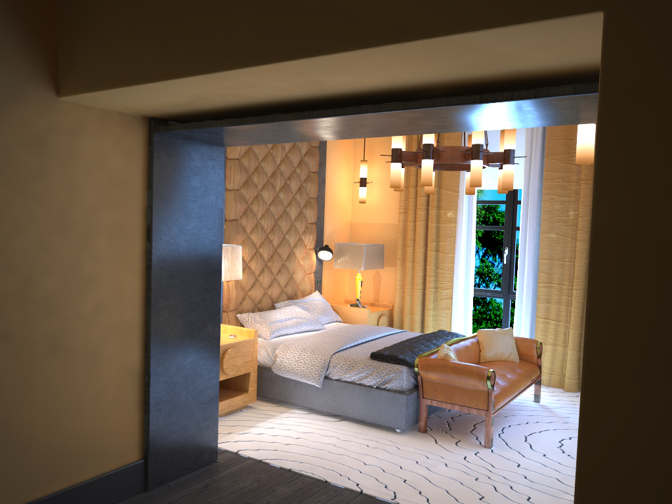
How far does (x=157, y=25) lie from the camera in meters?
2.48

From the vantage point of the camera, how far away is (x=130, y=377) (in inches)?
132

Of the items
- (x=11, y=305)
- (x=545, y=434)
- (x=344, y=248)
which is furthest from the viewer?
(x=344, y=248)

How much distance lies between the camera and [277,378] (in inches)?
203

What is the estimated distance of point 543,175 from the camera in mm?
6216

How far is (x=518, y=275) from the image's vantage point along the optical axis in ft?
20.8

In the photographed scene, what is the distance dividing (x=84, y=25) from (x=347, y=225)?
5003 millimetres

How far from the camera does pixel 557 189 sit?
6043 millimetres

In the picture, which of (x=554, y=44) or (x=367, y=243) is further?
(x=367, y=243)

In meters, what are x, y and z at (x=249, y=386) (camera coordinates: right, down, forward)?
(-0.75, 1.06, 5.03)

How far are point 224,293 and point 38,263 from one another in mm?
2794

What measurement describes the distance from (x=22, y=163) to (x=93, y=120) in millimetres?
460

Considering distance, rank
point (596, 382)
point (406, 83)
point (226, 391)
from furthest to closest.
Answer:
point (226, 391), point (406, 83), point (596, 382)

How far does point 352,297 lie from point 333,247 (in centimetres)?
77

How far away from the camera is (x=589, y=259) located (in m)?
1.58

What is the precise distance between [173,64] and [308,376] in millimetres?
3064

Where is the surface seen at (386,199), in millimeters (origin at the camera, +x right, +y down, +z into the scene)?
(631, -809, 7311)

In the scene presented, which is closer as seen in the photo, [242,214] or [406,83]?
[406,83]

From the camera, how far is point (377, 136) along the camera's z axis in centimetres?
316

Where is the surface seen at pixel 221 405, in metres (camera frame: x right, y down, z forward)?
(-0.93, 1.15, 4.74)

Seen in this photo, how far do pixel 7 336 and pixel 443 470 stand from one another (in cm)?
275

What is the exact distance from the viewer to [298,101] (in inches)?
109

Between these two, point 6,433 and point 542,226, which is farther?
point 542,226
